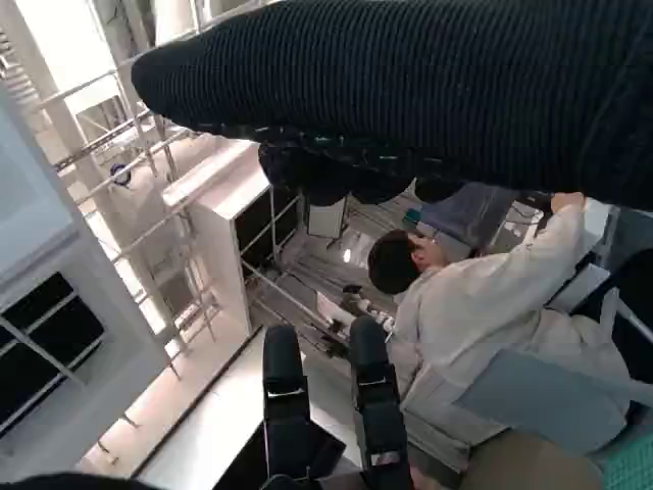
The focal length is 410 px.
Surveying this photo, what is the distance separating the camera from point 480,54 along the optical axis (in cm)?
5.6

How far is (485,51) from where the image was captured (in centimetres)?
5.6
